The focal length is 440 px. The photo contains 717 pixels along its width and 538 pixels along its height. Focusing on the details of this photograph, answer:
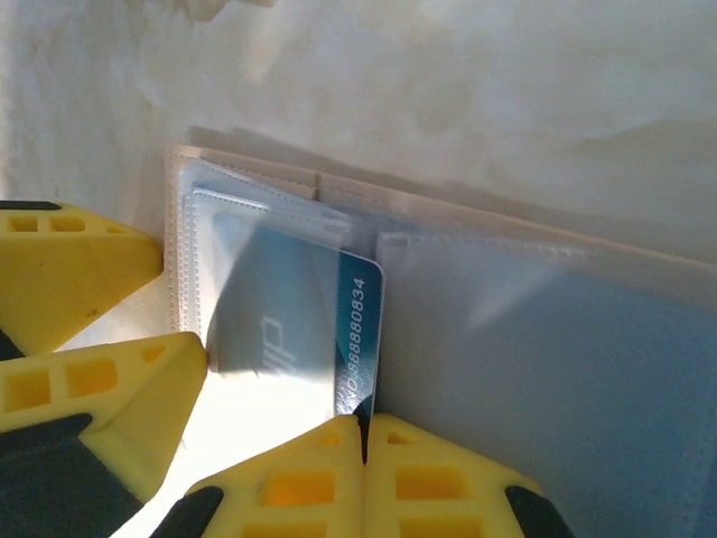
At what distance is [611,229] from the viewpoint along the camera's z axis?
0.07 m

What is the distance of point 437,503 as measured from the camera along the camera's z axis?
60mm

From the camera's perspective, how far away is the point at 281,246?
0.367 ft

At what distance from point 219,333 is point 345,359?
0.05 metres

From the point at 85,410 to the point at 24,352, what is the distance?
0.279ft

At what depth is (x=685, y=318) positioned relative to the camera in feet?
0.21

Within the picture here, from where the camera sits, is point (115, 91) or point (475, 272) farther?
point (115, 91)

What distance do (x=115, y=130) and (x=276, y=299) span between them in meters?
0.11

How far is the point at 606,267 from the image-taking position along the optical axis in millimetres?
69

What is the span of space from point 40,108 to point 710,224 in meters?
0.26

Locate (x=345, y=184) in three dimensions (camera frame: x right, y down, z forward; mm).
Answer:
(-3, -20, 100)

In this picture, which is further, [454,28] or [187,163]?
[187,163]

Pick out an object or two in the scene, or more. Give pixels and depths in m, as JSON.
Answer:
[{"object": "blue card", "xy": [361, 325], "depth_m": 0.098}]

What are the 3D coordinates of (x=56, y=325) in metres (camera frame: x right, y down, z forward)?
(-0.107, 0.018, 0.154)

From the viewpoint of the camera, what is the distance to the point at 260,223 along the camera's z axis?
11.6 centimetres

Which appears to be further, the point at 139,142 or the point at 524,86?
the point at 139,142

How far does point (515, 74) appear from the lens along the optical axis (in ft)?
0.24

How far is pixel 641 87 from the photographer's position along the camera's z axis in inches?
2.48
